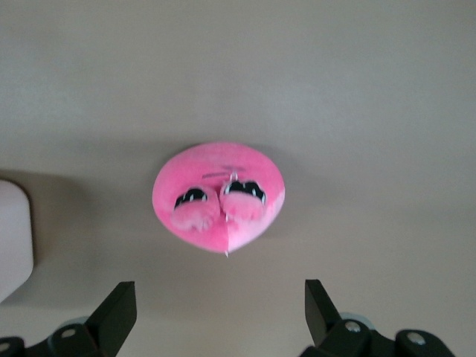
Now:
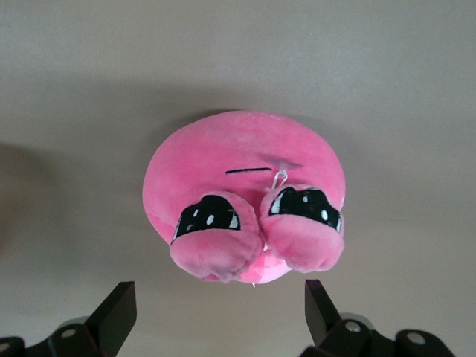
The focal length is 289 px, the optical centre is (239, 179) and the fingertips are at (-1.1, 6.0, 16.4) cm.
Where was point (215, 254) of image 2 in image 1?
[193, 213]
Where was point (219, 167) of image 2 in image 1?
[198, 174]
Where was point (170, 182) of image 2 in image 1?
[170, 185]
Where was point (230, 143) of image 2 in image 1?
[205, 161]
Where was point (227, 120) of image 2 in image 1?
[203, 148]
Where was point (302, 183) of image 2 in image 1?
[245, 178]
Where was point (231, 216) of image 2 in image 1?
[203, 195]
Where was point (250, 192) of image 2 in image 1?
[216, 186]
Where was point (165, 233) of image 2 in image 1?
[167, 219]
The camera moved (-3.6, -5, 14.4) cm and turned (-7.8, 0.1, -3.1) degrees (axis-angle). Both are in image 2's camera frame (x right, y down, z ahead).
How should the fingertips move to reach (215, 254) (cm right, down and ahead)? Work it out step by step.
Match in image 1: (193, 213)
Lens distortion: small
Corrected for the turn = (193, 213) rotated by (7.8, -0.1, 3.1) degrees = (192, 171)
Disparity in y = 171 - 254 = -83 px
Pixels from centre = 171 - 179 = -8 px
Depth = (focal length * move down - pixels from centre * move ahead) / disparity = (289 * (-5) - (-8) * 14.4) / (-83) = (-1445 - (-115.2)) / (-83) = -1329.8 / (-83) = 16.0 cm
Right of the camera = (x - centre x) * depth / focal length = (215 - 239) * 16.0 / 289 = -1.3 cm
Down from the camera = (y - centre y) * depth / focal length = (254 - 179) * 16.0 / 289 = 4.2 cm
From the fingertips = (right, down, depth) - fingertips = (-1.3, 4.2, 16.0) - (-1.1, 6.0, 16.4) = (-0.2, -1.8, -0.4) cm
Between the fingers? no
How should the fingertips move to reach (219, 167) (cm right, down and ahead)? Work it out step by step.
Match in image 1: (198, 174)
Lens distortion: small
Corrected for the turn = (198, 174) rotated by (7.8, -0.1, 3.1) degrees = (198, 132)
Disparity in y = 132 - 167 = -35 px
Pixels from centre = 132 - 179 = -47 px
Depth = (focal length * move down - pixels from centre * move ahead) / disparity = (289 * (-5) - (-47) * 14.4) / (-35) = (-1445 - (-676.8)) / (-35) = -768.2 / (-35) = 21.9 cm
Right of the camera = (x - centre x) * depth / focal length = (219 - 239) * 21.9 / 289 = -1.5 cm
Down from the camera = (y - centre y) * depth / focal length = (167 - 179) * 21.9 / 289 = -0.9 cm
From the fingertips = (right, down, depth) - fingertips = (-1.5, -0.9, 21.9) - (-1.1, 6.0, 16.4) = (-0.4, -6.9, 5.5) cm
Between the fingers? no
